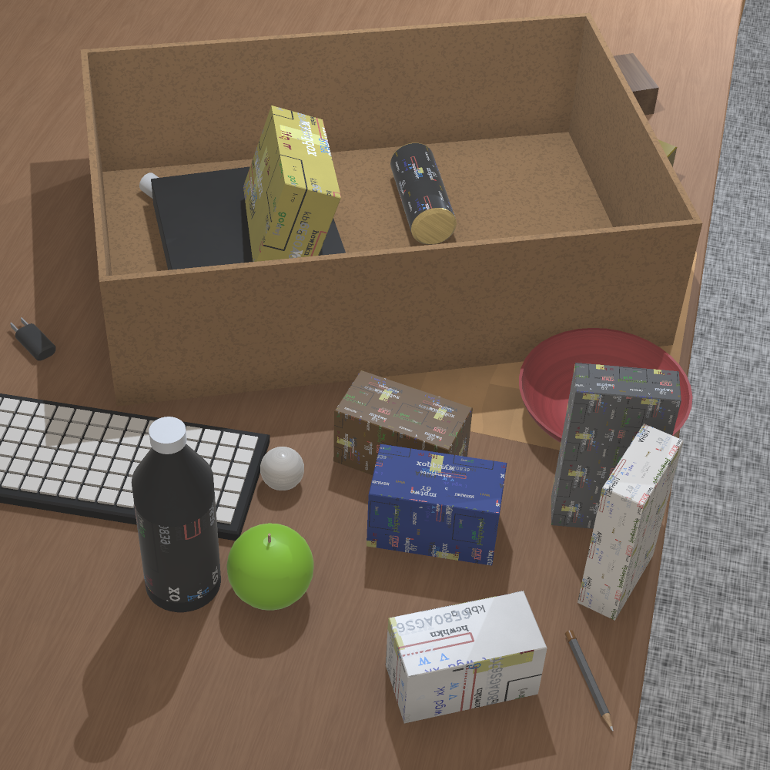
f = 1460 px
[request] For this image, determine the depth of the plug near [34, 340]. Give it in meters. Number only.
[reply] 1.54
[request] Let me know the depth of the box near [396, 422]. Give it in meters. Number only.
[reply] 1.39
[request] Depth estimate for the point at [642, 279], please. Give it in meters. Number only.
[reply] 1.51
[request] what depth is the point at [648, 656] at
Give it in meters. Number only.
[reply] 2.11
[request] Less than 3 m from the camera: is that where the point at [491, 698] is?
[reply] Yes
